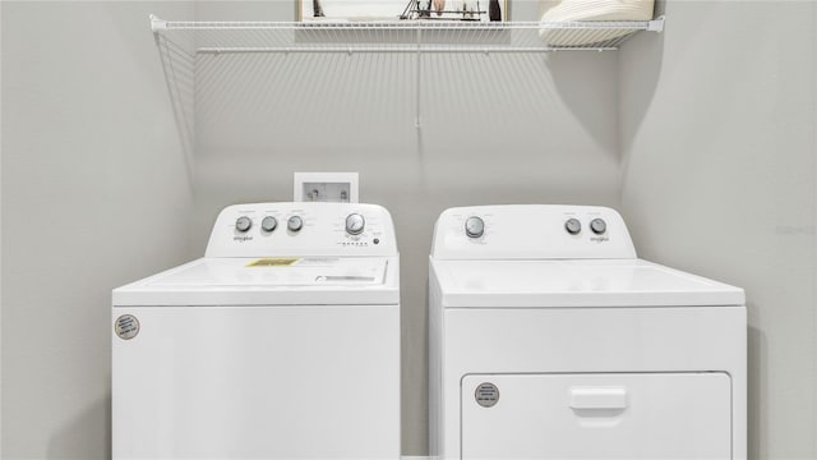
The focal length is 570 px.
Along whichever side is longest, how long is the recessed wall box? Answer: 0.22 metres
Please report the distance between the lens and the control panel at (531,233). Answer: 1.71 metres
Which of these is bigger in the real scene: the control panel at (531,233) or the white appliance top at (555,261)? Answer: The white appliance top
